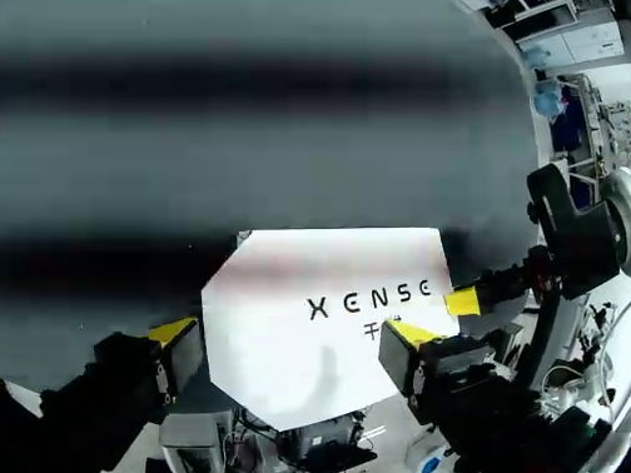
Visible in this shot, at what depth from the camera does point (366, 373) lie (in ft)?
0.587

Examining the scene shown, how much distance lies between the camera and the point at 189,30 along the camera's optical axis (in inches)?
6.85

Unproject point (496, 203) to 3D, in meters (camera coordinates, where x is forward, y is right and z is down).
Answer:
(0.379, 0.315, -0.054)

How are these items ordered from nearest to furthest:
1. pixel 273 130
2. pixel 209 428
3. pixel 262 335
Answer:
pixel 262 335, pixel 273 130, pixel 209 428

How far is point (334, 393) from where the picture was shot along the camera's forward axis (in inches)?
6.49

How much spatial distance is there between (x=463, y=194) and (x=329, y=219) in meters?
0.220

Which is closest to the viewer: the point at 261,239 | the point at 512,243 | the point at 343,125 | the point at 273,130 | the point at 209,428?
the point at 261,239

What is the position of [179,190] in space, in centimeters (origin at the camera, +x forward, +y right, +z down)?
(19.2, -10.9, -3.7)

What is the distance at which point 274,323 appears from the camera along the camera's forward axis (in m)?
0.170

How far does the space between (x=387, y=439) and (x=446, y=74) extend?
2.220 m

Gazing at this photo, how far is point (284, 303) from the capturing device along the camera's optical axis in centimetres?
17.7

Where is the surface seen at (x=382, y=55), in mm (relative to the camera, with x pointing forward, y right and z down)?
(261, 87, -219)

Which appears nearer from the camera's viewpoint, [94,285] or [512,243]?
[94,285]

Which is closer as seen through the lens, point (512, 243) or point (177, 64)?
point (177, 64)

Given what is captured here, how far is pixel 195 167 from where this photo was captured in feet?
0.641

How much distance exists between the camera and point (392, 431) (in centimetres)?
154.0

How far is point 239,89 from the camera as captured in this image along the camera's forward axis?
0.664 ft

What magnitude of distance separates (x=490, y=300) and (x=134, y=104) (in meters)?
0.341

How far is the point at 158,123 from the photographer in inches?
6.98

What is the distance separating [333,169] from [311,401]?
0.651ft

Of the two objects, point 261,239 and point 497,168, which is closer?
point 261,239

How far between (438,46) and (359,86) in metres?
0.212

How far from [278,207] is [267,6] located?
22.3 cm
